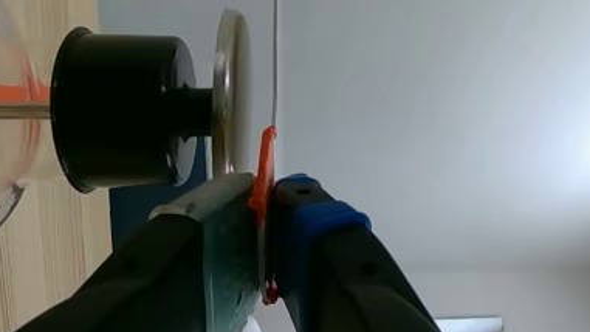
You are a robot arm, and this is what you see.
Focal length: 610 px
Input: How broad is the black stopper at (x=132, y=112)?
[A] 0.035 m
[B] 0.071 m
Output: [A] 0.035 m
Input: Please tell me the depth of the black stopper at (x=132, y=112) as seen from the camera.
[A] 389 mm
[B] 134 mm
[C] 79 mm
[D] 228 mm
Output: [B] 134 mm
